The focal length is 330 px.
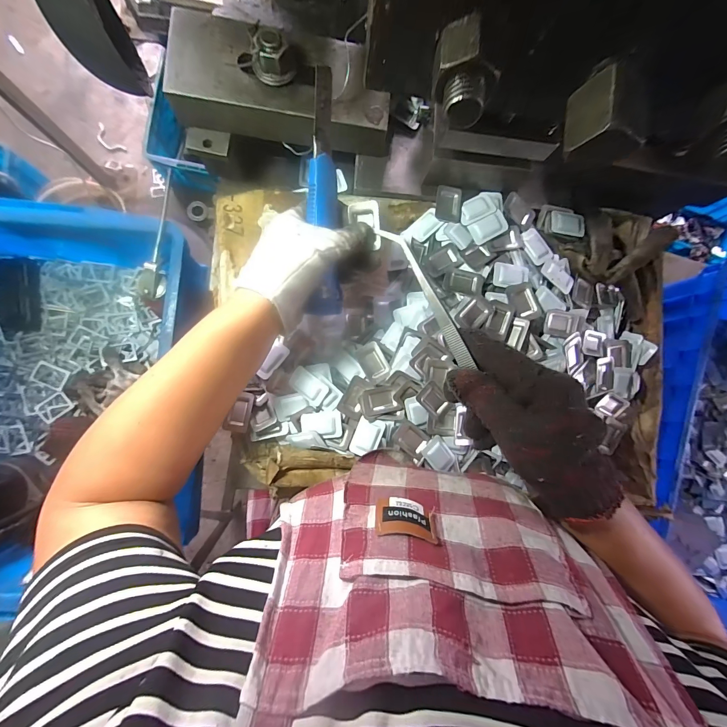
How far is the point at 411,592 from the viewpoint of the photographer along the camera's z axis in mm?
193

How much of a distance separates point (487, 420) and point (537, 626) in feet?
0.42

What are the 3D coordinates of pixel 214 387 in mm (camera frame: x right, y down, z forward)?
(-118, 19, 261)

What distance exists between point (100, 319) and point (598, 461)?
0.69 m

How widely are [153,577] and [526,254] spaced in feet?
1.42

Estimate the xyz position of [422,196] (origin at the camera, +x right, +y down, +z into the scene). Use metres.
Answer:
(0.063, -0.180, 0.355)

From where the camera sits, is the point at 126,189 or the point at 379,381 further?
the point at 126,189

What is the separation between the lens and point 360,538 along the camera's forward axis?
227 millimetres

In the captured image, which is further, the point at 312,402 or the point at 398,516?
the point at 312,402

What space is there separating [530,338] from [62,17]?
617 millimetres

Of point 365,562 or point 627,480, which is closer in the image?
point 365,562

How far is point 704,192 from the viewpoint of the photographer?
36.1 cm

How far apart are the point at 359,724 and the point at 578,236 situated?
441mm

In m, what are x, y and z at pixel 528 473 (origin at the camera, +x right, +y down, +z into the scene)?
(0.125, 0.083, 0.249)

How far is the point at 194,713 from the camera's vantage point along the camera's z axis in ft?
0.50

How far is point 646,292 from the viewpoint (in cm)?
39.7

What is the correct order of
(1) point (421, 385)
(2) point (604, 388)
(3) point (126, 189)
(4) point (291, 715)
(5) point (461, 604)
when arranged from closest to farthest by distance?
1. (4) point (291, 715)
2. (5) point (461, 604)
3. (1) point (421, 385)
4. (2) point (604, 388)
5. (3) point (126, 189)

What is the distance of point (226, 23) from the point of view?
293 mm

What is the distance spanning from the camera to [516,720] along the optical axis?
156 millimetres

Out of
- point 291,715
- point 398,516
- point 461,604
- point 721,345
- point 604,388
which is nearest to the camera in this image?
point 291,715

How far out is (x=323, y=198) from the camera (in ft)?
0.90

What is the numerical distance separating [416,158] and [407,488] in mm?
338

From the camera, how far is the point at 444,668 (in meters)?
0.16
